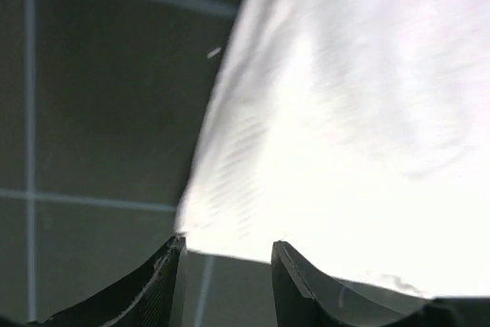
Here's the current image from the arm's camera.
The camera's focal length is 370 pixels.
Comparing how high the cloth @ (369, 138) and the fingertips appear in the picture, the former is higher.
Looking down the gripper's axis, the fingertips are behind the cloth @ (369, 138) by 9.0 centimetres.
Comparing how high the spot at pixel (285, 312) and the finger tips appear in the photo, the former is lower.
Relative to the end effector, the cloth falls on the right.
